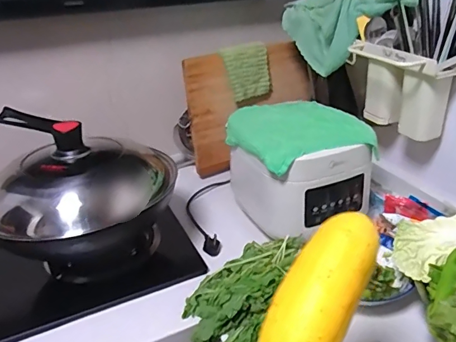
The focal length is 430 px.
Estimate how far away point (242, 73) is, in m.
1.00
